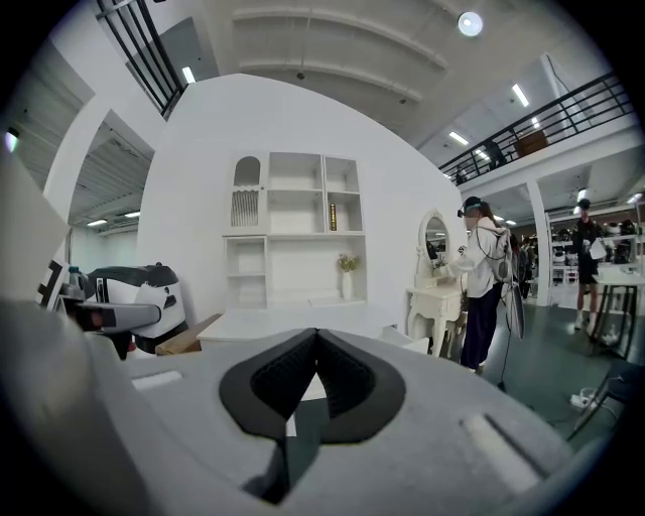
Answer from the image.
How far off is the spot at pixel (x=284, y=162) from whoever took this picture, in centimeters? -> 110cm
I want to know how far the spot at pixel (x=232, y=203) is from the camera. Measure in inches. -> 35in
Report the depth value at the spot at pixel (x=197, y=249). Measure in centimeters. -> 102cm
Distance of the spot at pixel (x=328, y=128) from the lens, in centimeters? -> 130cm
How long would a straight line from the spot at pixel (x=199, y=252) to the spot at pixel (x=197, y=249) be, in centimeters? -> 3cm
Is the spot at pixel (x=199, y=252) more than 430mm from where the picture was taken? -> yes
